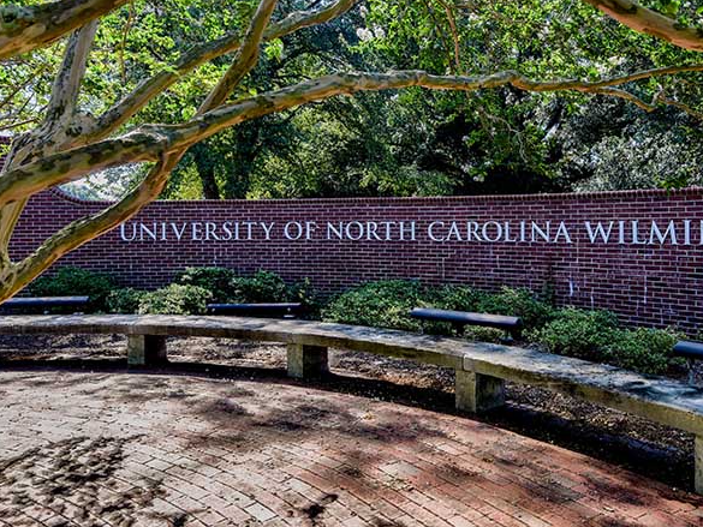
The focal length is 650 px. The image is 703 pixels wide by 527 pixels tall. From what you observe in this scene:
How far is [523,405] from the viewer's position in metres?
5.76

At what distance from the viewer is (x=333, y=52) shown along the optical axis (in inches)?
638

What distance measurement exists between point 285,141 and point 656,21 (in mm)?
14190

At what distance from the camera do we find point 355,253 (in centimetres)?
1130

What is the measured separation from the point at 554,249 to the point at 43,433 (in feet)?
21.7

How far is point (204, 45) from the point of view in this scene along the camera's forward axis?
4491mm

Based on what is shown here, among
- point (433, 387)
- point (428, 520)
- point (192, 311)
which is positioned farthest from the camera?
point (192, 311)

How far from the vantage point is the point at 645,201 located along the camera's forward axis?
806 cm

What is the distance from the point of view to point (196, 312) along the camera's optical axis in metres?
10.7

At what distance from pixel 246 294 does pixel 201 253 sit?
167 cm

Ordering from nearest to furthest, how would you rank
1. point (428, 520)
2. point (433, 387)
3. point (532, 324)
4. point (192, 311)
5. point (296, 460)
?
point (428, 520) < point (296, 460) < point (433, 387) < point (532, 324) < point (192, 311)

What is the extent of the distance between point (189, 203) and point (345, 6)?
7.83 meters

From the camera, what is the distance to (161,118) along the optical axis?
40.2 feet

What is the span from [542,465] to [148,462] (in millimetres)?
2704

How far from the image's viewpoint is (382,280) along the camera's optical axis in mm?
10756

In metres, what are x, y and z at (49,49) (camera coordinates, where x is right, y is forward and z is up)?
(-3.46, 7.78, 2.48)

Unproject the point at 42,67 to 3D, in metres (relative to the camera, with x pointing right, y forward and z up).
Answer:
(-2.96, 6.52, 1.90)

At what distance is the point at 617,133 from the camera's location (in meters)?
13.1

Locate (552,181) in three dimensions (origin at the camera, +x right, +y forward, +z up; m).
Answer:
(4.23, 13.30, 1.72)

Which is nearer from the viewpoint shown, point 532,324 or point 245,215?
point 532,324

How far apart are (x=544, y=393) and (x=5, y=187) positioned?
4916 mm

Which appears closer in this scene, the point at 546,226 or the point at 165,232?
the point at 546,226

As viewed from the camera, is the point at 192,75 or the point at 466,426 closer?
the point at 466,426
